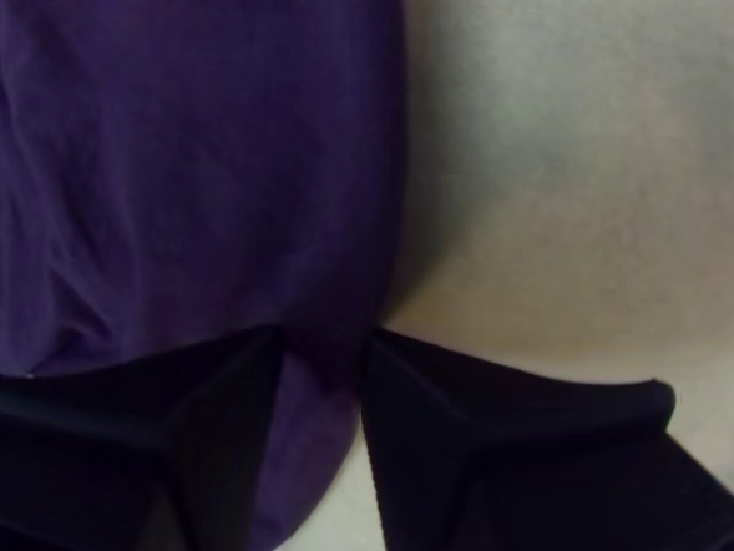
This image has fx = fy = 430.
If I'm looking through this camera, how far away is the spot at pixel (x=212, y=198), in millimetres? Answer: 109 mm.
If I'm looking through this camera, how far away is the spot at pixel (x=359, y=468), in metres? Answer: It's about 0.130 m away.
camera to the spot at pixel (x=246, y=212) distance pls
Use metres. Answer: Roughly 0.107 m from the viewpoint.
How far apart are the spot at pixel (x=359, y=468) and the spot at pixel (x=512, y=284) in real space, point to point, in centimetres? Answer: 7.8 cm
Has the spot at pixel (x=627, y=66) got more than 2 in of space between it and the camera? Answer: yes
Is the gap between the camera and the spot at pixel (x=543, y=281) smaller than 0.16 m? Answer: yes
